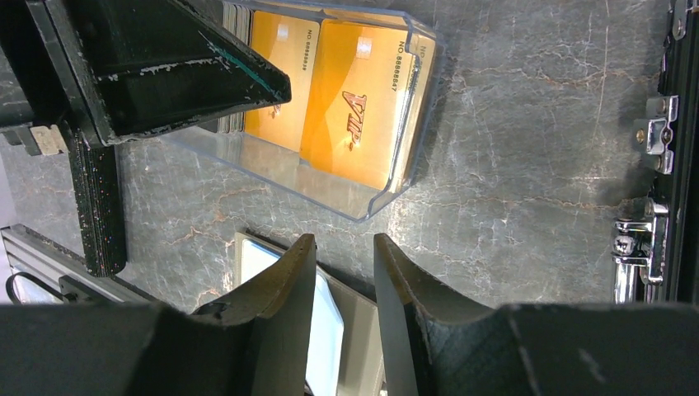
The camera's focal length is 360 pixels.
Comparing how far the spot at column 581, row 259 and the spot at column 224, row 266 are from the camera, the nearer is the spot at column 581, row 259.
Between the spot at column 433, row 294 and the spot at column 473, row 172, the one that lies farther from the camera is the spot at column 473, row 172.
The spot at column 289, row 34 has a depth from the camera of 23.3 centimetres.
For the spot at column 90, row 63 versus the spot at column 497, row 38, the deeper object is the spot at column 497, row 38.
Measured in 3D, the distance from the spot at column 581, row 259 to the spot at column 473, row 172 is 7.2 centimetres.
